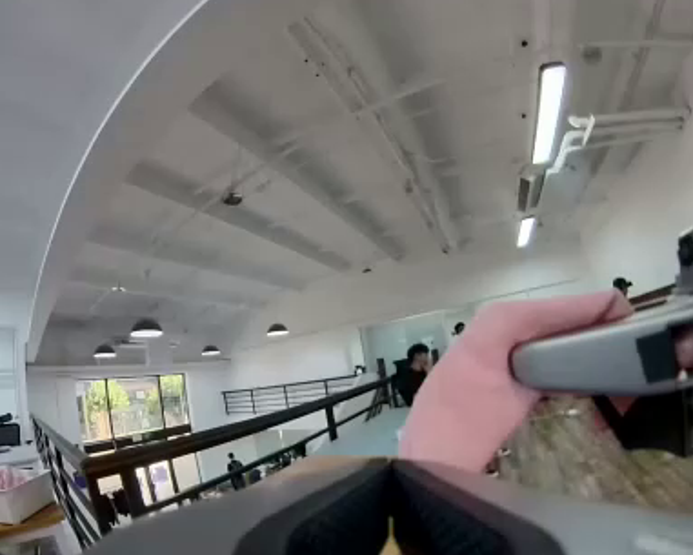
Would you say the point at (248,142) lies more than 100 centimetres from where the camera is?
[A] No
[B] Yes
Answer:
B
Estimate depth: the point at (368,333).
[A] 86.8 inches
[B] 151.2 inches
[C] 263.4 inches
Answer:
C
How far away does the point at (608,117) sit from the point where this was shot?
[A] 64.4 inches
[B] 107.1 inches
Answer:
A
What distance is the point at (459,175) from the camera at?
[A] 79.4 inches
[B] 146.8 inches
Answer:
B
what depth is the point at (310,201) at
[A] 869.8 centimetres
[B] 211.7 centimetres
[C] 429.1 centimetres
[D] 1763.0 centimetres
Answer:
C
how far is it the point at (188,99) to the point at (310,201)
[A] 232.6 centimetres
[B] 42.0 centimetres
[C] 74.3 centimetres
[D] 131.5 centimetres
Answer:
A
